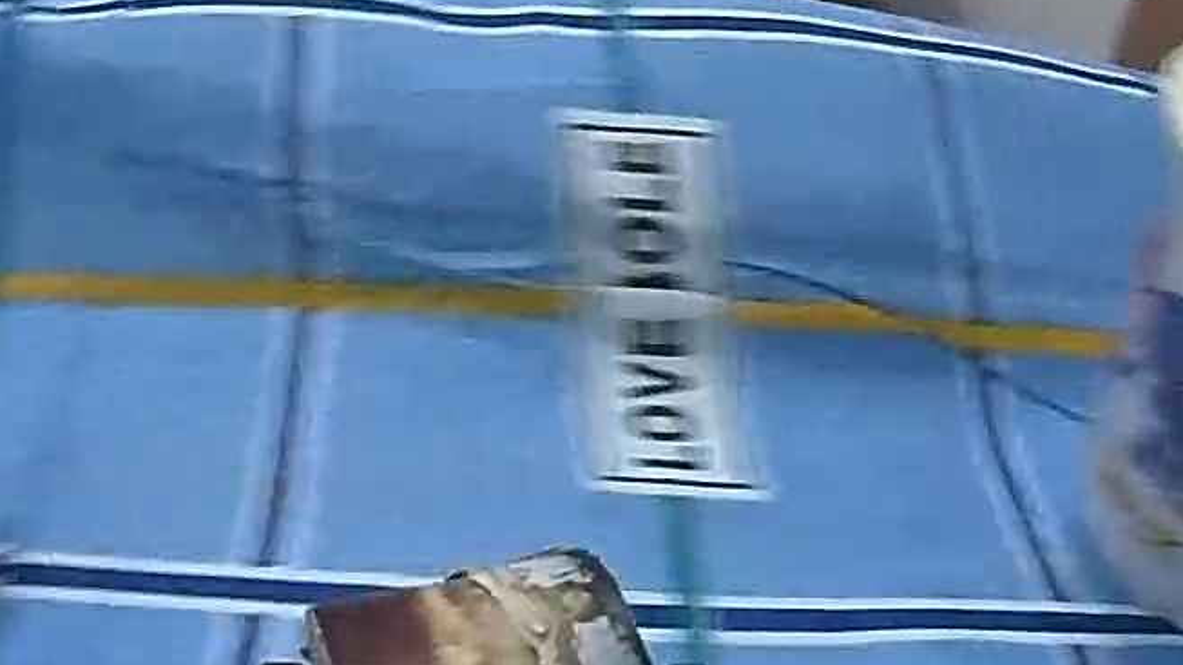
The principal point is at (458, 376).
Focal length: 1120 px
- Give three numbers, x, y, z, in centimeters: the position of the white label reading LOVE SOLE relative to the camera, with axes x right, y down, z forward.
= (3.7, -5.0, 24.4)
